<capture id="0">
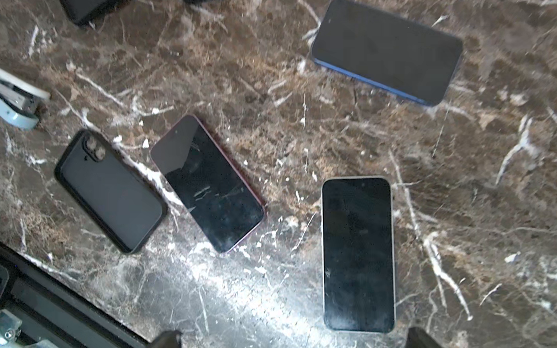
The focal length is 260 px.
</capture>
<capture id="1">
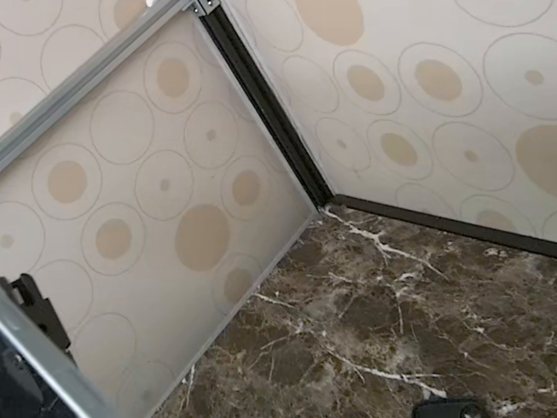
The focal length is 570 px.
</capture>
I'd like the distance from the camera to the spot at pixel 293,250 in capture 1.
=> 97.1 centimetres
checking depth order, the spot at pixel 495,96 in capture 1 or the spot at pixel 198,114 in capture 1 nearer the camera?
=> the spot at pixel 495,96 in capture 1
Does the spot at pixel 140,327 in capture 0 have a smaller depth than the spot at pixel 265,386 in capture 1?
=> yes
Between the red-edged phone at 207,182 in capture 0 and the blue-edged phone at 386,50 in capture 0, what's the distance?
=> 23.5 centimetres
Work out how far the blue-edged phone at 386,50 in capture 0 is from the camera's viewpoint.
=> 27.9 centimetres
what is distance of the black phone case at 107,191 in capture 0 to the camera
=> 33.5 centimetres
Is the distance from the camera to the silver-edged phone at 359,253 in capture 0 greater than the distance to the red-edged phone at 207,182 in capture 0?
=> no
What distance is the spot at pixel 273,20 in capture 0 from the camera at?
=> 32.0 centimetres
